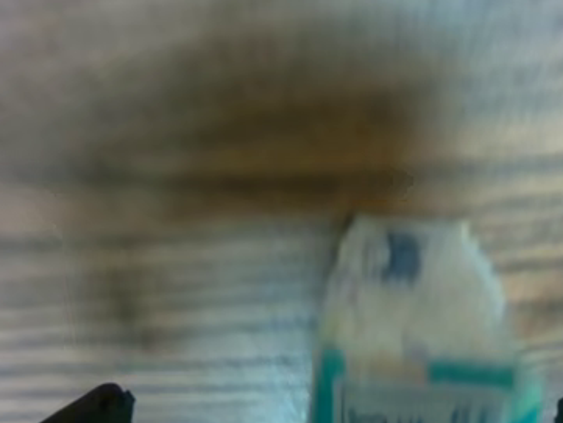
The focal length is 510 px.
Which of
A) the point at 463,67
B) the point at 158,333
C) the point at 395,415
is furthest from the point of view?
the point at 158,333

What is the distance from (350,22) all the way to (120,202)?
57 millimetres

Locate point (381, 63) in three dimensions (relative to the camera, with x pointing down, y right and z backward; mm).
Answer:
(-28, 19, -94)

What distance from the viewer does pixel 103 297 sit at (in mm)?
113

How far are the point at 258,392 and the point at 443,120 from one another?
7.1 cm

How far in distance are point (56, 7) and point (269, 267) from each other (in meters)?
0.062

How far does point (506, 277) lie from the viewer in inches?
3.97

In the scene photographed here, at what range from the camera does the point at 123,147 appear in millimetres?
104

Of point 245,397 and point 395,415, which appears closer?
point 395,415

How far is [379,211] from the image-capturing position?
0.101m

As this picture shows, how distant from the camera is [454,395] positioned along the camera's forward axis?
69 millimetres

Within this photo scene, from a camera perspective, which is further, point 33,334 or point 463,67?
point 33,334

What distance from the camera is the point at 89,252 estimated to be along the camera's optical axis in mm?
110

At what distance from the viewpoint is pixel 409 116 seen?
95mm

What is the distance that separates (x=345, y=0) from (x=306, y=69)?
0.046 ft

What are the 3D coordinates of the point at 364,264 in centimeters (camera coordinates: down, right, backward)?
(1.0, 1.6, -9.5)

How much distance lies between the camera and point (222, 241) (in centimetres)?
10.6

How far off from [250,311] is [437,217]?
0.145ft

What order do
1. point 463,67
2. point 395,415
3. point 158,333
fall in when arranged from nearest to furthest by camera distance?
point 395,415 → point 463,67 → point 158,333

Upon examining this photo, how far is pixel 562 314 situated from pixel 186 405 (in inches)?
3.39

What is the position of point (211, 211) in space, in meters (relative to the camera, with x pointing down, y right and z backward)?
(0.000, -0.014, -0.105)

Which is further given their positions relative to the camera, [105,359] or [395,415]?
[105,359]

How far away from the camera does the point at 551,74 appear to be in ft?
0.295
